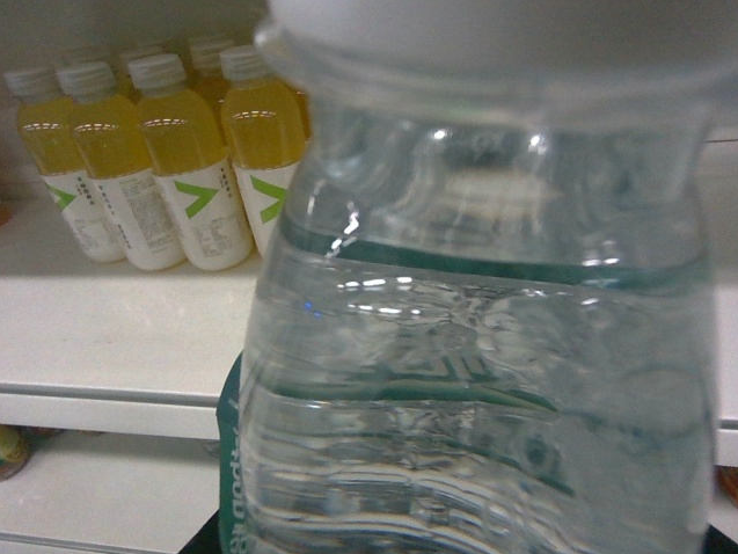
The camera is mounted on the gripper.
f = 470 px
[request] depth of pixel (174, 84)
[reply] 36.9cm.
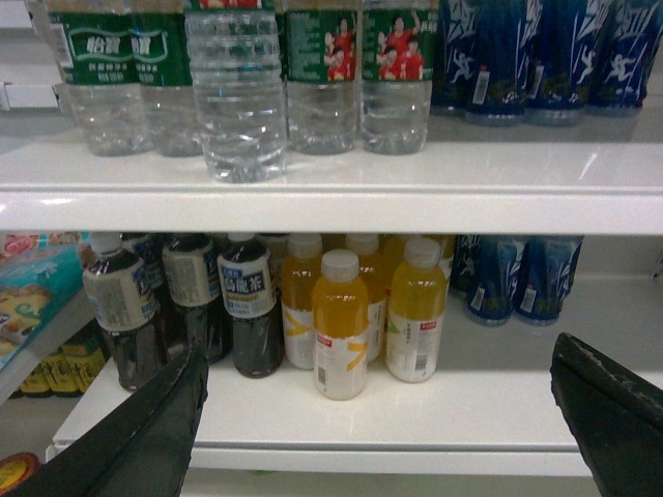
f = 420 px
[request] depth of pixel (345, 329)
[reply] 44.6cm.
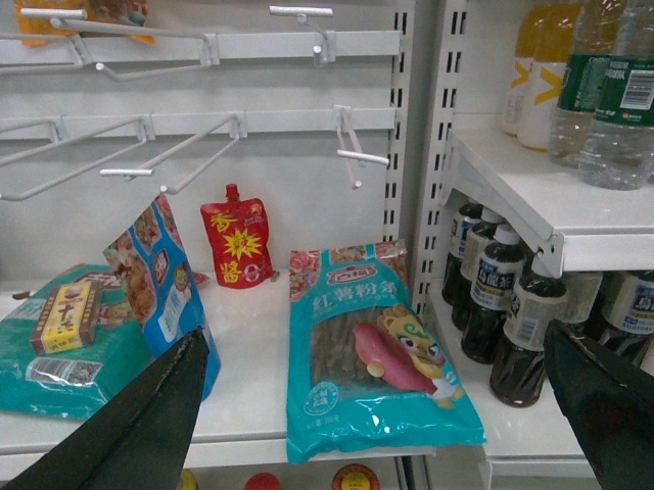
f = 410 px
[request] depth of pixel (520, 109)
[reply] 55.1cm.
